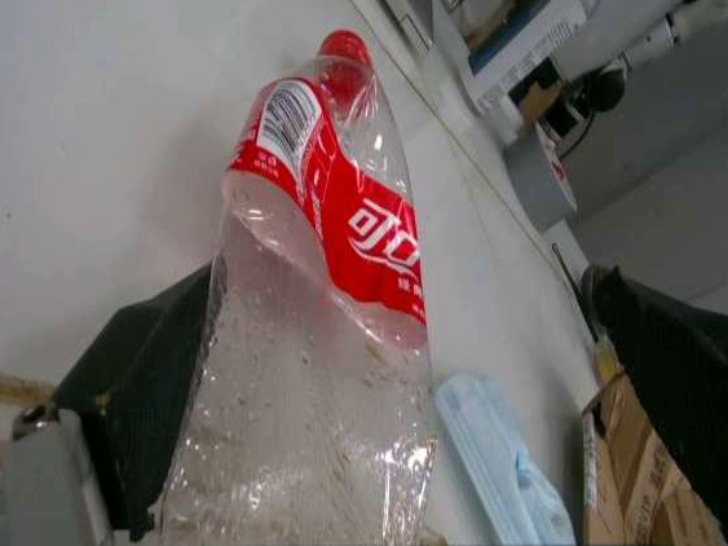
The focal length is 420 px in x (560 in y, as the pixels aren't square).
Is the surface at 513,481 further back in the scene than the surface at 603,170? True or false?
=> False
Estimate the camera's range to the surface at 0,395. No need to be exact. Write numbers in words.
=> Eighty-nine millimetres
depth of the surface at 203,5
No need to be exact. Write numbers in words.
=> One hundred eighty-five millimetres
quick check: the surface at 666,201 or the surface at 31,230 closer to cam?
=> The surface at 31,230
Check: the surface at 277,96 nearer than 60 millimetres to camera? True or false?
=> False
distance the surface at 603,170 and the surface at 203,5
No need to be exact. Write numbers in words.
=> One thousand seven hundred thirty millimetres
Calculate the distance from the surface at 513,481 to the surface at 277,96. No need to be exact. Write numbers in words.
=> One hundred eighty-four millimetres
